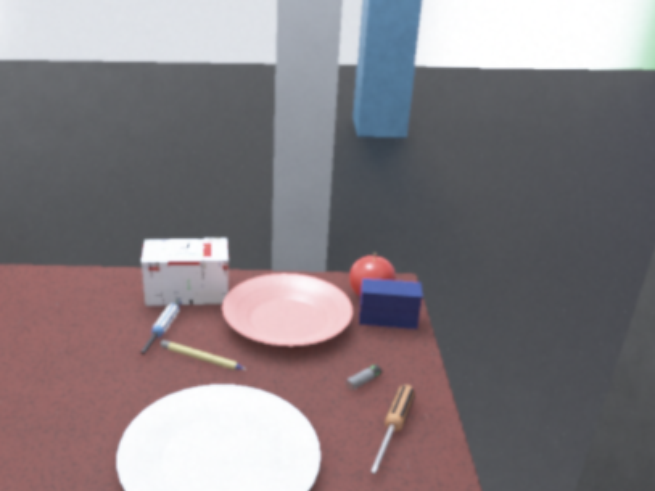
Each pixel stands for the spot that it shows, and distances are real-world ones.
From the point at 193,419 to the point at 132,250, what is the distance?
2.01 meters

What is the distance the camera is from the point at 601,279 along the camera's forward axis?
271.1 cm

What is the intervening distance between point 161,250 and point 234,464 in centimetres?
36.8

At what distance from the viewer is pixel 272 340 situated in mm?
932

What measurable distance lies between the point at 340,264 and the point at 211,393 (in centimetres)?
188.6

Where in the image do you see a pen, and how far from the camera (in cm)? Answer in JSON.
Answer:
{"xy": [201, 356], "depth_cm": 89.7}

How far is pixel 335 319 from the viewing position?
981mm

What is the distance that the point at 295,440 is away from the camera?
77.1cm

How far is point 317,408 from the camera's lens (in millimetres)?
837

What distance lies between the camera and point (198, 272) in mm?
991

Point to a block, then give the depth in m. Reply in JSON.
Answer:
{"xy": [390, 303], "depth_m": 0.976}

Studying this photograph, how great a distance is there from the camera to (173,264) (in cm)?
97.9

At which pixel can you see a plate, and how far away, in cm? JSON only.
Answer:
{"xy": [287, 309], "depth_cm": 101.0}

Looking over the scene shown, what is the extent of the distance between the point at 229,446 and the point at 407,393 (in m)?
0.22

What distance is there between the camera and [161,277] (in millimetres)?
986

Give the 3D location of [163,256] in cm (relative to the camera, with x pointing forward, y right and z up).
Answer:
(98.4, -22.9, -1.6)

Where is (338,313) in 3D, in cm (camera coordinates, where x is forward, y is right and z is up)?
(99.1, 1.5, -9.4)

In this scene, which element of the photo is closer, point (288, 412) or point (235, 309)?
point (288, 412)
